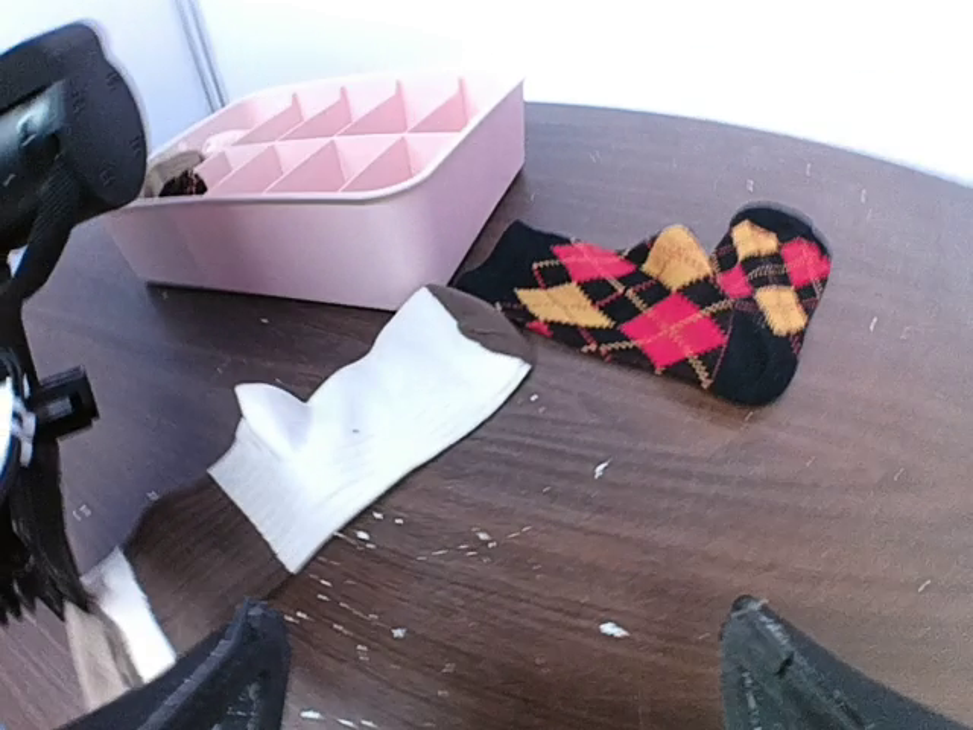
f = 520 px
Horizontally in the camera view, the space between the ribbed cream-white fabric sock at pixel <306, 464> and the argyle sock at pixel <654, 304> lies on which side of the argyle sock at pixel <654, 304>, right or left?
left
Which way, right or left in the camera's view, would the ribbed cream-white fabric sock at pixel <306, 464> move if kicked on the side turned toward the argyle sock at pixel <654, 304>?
left
